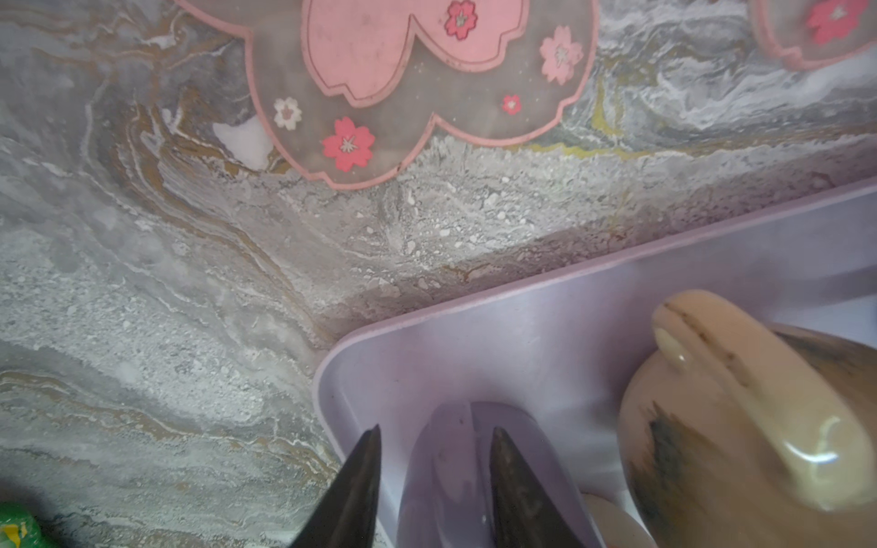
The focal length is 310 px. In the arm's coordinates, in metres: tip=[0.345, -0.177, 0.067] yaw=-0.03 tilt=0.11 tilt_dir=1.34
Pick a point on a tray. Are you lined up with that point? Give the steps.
Tray: at (543, 345)
Going straight down, the gripper lands at: (429, 341)
Error right in the picture ≈ 0.054 m
Error up in the picture ≈ -0.003 m
Picture right, in the arm's axes = (cos(yaw), sin(yaw)) = (cos(-0.03), sin(-0.03)) = (1.000, -0.030)
Picture up, in the arm's axes = (-sin(yaw), cos(yaw)) = (0.030, 1.000)
Move = error right × picture right + error up × picture up = 0.054 × (1.000, -0.030) + (-0.003) × (0.030, 1.000) = (0.054, -0.005) m
Goal = tip + move = (0.345, -0.177) + (0.054, -0.005) = (0.399, -0.182) m
Length of the move = √(0.054² + (-0.005)²) = 0.054 m
Lined up (within 0.02 m)? 0.054 ≥ 0.02, so no
